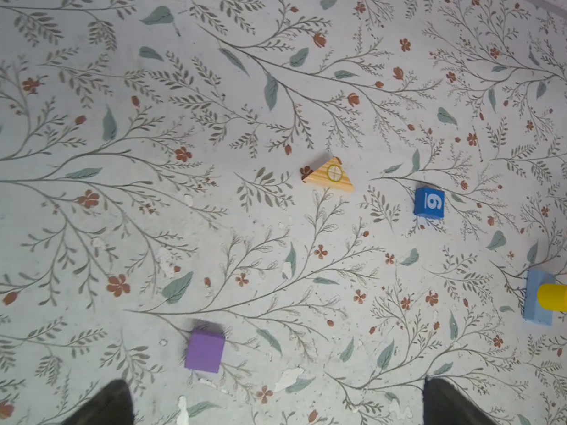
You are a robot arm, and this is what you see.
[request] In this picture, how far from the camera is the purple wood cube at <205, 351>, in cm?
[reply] About 27.0 centimeters
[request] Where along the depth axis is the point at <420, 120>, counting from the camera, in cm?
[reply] About 38.8 centimeters
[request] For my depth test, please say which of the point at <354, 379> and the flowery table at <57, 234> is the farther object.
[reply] The point at <354, 379>
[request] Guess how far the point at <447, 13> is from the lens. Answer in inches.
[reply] About 16.7 inches
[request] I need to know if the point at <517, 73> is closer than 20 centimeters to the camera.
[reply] Nope
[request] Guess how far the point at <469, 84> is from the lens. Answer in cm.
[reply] About 41.8 centimeters
